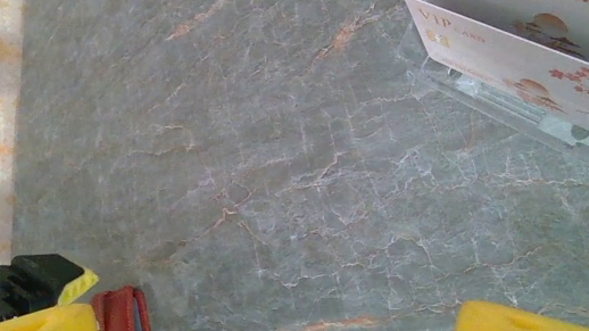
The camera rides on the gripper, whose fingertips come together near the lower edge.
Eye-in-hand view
(1) Tell me how far the end effector's fingertips are from the credit cards located at 524,13. Measure in inches. Digits only.
Solution: 5.9
